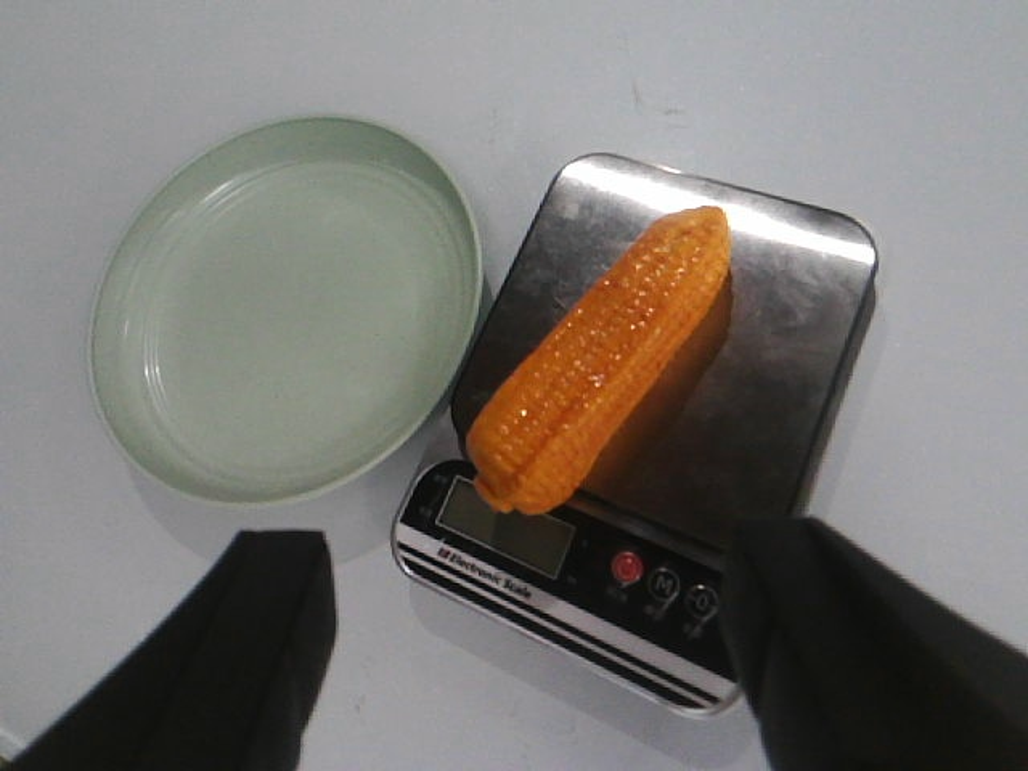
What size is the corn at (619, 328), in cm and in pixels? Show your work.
Physical span ≈ 13.4 cm
Edge pixels: (488, 503), (710, 208)
Apparent span = √((710 - 488)² + (503 - 208)²) = 369 px
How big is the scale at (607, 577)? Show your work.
Physical span ≈ 19.5 cm
Edge pixels: (552, 646), (713, 181)
Apparent span = √((713 - 552)² + (646 - 181)²) = 492 px
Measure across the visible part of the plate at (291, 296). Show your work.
Physical span ≈ 19.4 cm
Edge pixels: (136, 462), (436, 162)
Apparent span = √((436 - 136)² + (462 - 162)²) = 424 px
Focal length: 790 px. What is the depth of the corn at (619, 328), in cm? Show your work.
Distance = focal length × physical span / apparent span = 790 × 13.4 / 369 = 28.7 cm
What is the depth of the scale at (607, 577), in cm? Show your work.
Distance = focal length × physical span / apparent span = 790 × 19.5 / 492 = 31.3 cm
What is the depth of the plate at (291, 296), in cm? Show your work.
Distance = focal length × physical span / apparent span = 790 × 19.4 / 424 = 36.1 cm
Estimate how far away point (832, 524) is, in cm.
30.9
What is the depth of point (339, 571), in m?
0.348
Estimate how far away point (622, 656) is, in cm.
29.0
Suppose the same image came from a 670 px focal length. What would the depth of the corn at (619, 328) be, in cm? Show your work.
Distance = focal length × physical span / apparent span = 670 × 13.4 / 369 = 24.3 cm
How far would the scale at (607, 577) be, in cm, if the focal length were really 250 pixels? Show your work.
Distance = focal length × physical span / apparent span = 250 × 19.5 / 492 = 9.9 cm
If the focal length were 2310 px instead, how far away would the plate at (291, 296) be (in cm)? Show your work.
Distance = focal length × physical span / apparent span = 2310 × 19.4 / 424 = 105.7 cm
